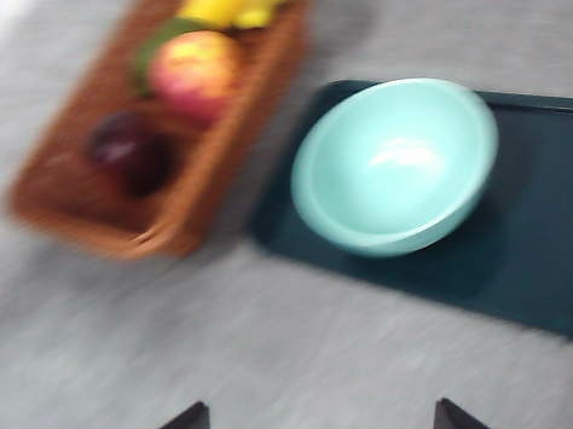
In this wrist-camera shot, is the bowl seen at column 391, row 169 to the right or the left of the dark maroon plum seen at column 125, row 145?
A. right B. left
A.
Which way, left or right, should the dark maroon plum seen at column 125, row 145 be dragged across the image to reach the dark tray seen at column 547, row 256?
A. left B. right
B.
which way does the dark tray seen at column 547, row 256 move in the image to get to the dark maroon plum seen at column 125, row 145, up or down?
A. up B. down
A.
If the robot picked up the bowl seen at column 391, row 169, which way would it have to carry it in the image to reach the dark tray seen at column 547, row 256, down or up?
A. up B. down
B.
